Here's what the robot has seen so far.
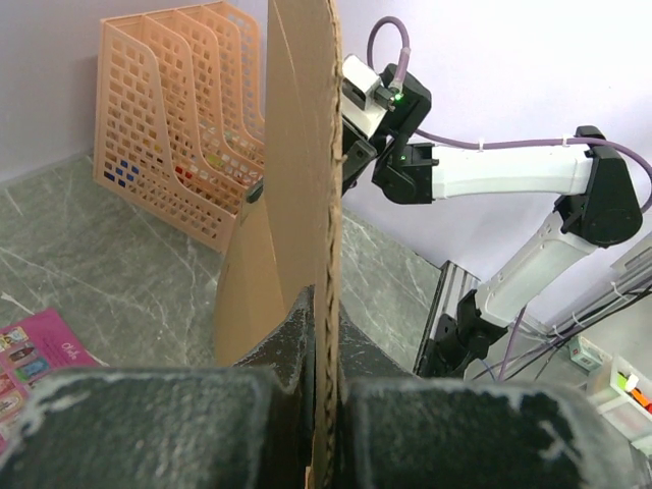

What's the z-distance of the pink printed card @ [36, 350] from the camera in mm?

468

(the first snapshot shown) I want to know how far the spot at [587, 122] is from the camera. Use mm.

727

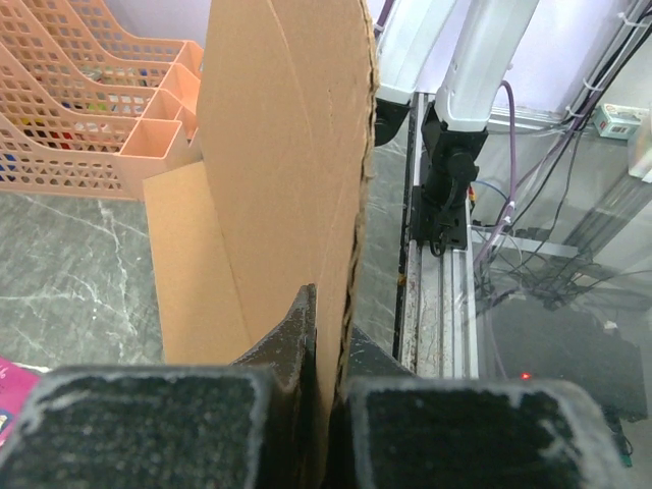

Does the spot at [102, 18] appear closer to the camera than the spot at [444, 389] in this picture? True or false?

false

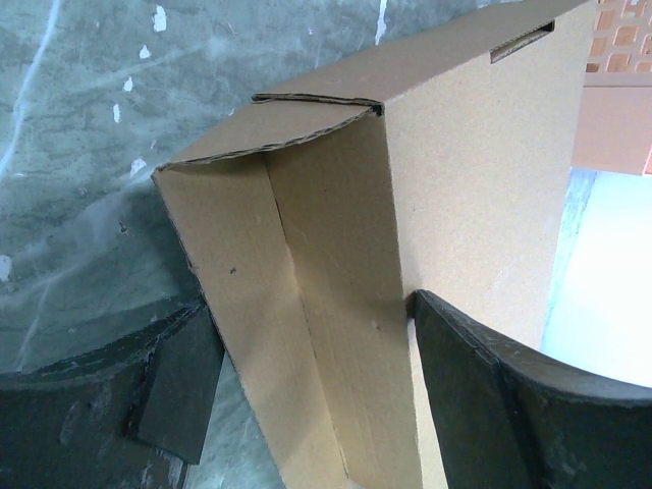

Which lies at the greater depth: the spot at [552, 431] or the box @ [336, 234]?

box @ [336, 234]

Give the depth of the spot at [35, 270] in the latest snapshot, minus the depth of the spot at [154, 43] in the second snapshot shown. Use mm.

-615

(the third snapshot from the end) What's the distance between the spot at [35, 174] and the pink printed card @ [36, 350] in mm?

329

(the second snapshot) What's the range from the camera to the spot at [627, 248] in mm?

606

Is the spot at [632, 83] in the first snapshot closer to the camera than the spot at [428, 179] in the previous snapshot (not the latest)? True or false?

false

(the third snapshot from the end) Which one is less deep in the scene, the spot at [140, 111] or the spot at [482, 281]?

spot at [140, 111]

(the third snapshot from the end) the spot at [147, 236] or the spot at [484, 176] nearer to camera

spot at [484, 176]

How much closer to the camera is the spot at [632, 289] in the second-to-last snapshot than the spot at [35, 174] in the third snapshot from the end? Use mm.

87

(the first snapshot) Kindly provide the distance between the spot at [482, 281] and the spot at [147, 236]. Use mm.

759

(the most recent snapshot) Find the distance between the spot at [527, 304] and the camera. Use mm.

248

